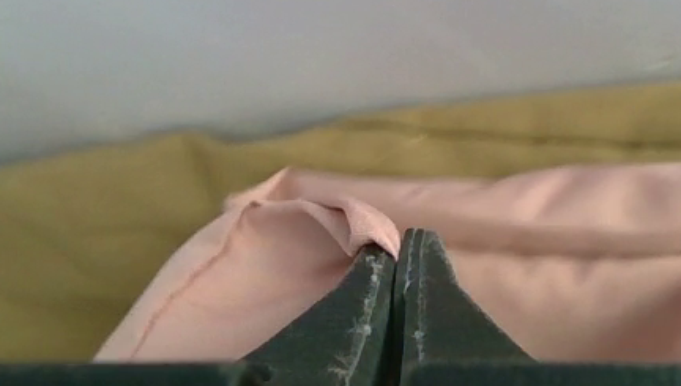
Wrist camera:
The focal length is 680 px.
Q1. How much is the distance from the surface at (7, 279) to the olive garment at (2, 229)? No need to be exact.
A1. 2 centimetres

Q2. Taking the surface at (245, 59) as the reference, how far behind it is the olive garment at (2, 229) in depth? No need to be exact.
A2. 5 centimetres

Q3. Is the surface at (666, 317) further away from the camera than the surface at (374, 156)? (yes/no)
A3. no

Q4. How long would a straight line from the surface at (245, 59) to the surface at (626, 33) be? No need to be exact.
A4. 12 centimetres

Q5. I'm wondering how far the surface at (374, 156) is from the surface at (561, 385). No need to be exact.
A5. 19 centimetres

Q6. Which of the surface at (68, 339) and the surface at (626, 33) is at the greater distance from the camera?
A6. the surface at (68, 339)

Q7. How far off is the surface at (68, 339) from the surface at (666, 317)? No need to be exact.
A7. 21 centimetres

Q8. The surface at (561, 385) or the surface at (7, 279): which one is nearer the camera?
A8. the surface at (561, 385)

